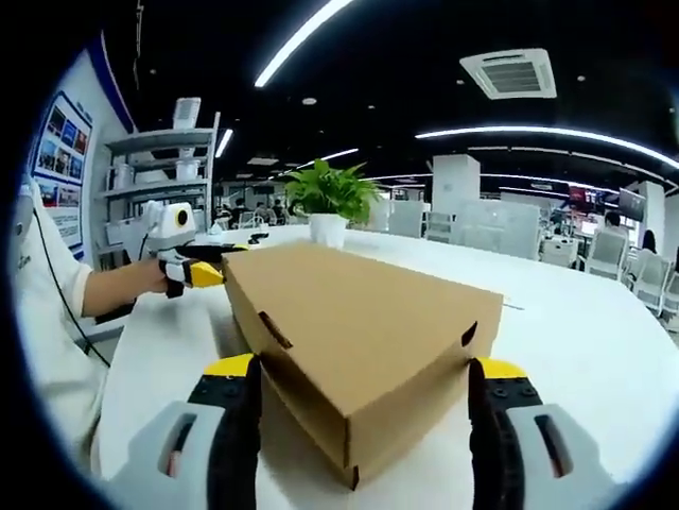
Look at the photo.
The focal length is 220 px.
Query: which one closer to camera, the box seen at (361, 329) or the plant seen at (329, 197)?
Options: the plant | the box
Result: the box
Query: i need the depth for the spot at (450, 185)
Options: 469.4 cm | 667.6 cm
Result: 469.4 cm
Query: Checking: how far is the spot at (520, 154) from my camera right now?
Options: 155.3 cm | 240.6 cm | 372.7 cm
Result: 372.7 cm
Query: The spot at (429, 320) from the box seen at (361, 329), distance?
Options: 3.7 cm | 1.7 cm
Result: 3.7 cm
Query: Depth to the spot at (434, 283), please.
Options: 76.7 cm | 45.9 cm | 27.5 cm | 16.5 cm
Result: 16.5 cm
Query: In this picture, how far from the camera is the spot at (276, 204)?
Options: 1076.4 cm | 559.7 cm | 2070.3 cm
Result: 559.7 cm
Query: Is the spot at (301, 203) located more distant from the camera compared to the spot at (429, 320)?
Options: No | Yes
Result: Yes
